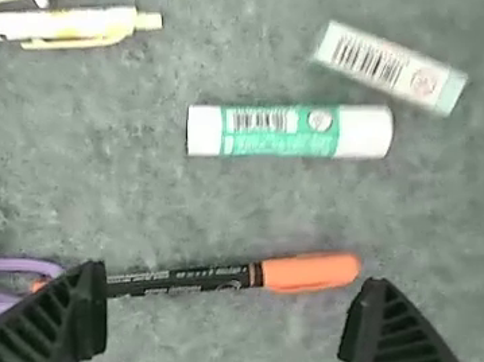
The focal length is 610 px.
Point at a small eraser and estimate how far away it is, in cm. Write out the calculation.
Pixel: (387, 66)
Edge pixels: (320, 39), (458, 97)
Apparent size = sqrt((458 - 320)^2 + (97 - 39)^2) = 150 px
Real size: about 6.0 cm
Distance = focal length * real size / apparent size = 610 * 6.0 / 150 = 24.4 cm
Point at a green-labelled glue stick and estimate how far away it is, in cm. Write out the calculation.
Pixel: (290, 128)
Edge pixels: (186, 131), (392, 131)
Apparent size = 392 - 186 = 206 px
Real size: about 8.3 cm
Distance = focal length * real size / apparent size = 610 * 8.3 / 206 = 24.6 cm
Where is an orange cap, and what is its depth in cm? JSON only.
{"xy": [310, 272], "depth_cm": 25.7}
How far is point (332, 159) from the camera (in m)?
0.263
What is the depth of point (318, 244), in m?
0.268
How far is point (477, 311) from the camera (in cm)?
27.1
